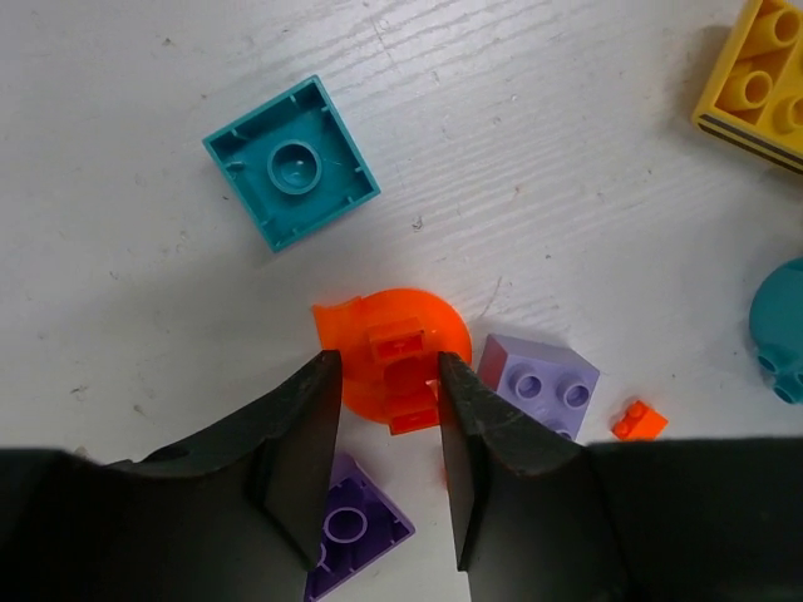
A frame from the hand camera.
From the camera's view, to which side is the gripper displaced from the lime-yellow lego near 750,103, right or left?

left

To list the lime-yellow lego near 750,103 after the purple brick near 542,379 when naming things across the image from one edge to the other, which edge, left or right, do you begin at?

left

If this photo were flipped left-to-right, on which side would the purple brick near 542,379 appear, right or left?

left

